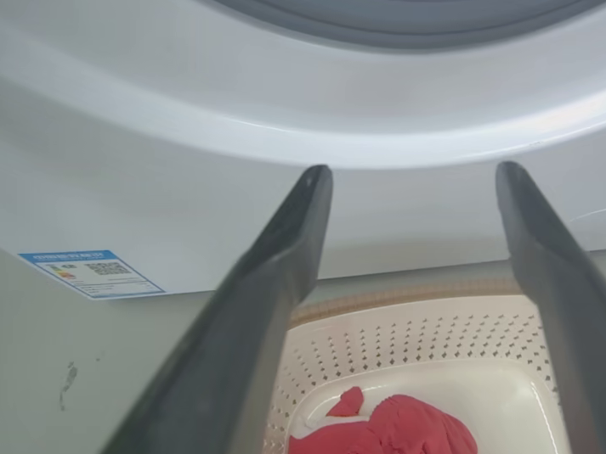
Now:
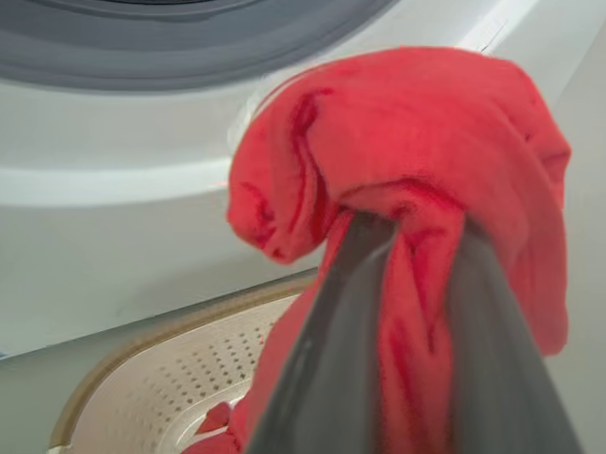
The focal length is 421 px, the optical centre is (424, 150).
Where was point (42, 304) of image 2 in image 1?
[209, 252]
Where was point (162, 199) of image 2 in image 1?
[345, 169]
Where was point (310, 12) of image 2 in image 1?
out of view
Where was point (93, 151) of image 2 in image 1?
[293, 108]
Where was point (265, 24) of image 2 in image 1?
out of view
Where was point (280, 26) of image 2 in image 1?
out of view
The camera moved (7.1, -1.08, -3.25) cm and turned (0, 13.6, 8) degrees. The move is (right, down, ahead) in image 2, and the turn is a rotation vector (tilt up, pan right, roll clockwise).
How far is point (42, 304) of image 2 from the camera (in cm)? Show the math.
Same point in image 1: (209, 252)
Lens distortion: too large to triangulate
Depth ~ 34.8 cm
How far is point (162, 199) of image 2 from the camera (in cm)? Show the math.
Same point in image 1: (345, 169)
Lens distortion: small
With the camera's turn undone = (345, 169) rotated by (0, -13.6, -8) degrees = (239, 189)
Parallax in x = 239 - 162 = 77 px
Pixels from centre = 239 - 424 = -185 px
Depth = (focal length * move right - pixels from centre * move ahead) / parallax = (421 * 7.1 - (-185) * (-3.25)) / 77 = (2989.1 - 601.25) / 77 = 2387.85 / 77 = 31.0 cm
